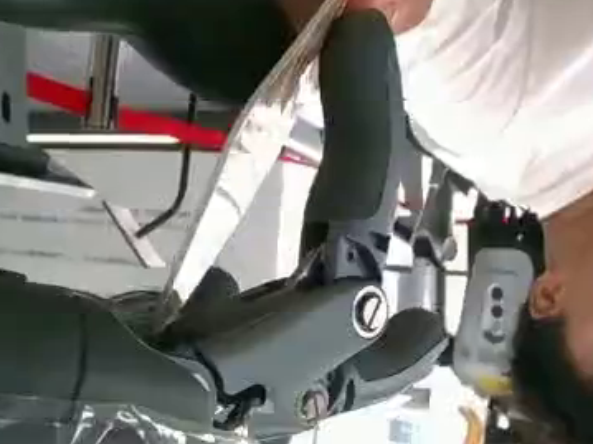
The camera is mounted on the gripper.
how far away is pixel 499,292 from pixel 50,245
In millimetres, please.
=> ~5175 mm
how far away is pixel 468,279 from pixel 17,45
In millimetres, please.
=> ~1213 mm
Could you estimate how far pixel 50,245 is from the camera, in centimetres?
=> ~622.3 cm
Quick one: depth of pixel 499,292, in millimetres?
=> ~1765 mm
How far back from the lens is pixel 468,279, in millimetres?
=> ~1848 mm
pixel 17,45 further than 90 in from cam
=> No
